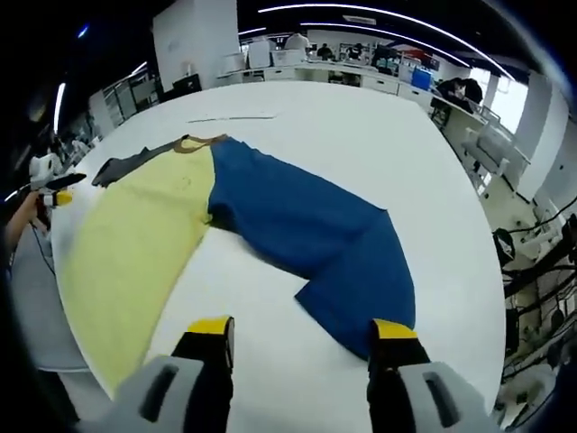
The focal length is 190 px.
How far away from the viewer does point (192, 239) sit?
181 millimetres

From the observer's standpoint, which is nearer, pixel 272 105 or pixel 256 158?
pixel 256 158

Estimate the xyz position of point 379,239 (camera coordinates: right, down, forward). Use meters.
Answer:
(0.077, 0.007, 0.168)

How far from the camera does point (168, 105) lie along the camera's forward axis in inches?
29.90

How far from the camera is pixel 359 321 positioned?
0.421ft

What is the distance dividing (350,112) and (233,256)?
0.47m

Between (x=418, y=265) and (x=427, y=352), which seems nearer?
(x=427, y=352)

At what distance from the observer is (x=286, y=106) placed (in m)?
0.44

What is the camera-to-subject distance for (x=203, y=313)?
0.14 metres

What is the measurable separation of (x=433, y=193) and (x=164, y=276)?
14.10 inches

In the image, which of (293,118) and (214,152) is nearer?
(214,152)

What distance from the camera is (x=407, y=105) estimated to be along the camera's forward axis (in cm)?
55.3

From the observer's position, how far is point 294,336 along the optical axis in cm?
12.9

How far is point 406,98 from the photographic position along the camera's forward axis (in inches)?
56.06

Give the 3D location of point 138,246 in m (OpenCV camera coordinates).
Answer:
(-0.197, 0.018, 0.175)

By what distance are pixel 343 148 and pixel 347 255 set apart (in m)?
0.21

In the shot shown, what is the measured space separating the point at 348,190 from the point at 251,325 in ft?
0.60
